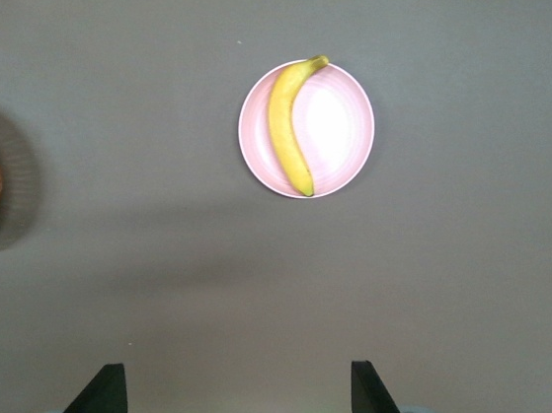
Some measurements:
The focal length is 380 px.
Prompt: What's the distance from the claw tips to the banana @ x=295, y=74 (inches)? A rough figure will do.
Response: 18 inches

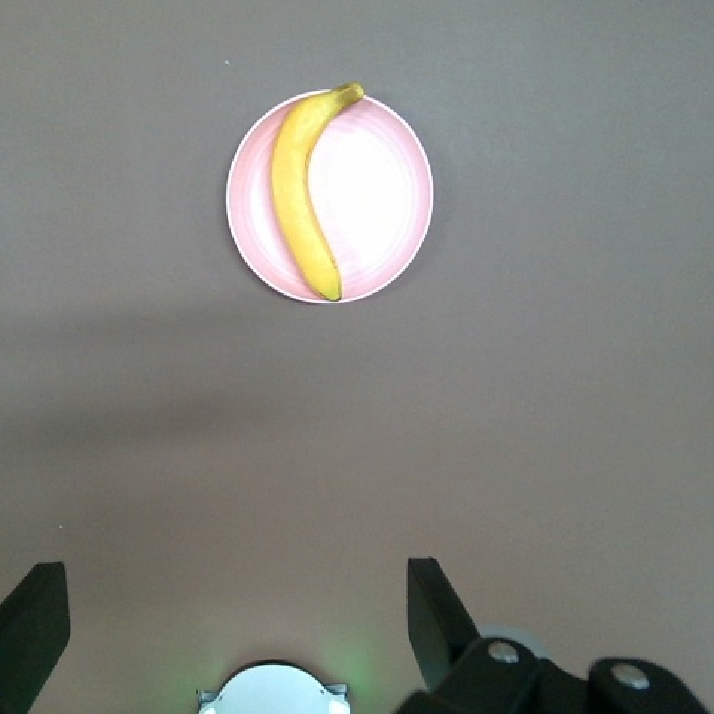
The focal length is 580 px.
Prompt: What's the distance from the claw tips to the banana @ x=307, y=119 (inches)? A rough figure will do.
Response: 17 inches

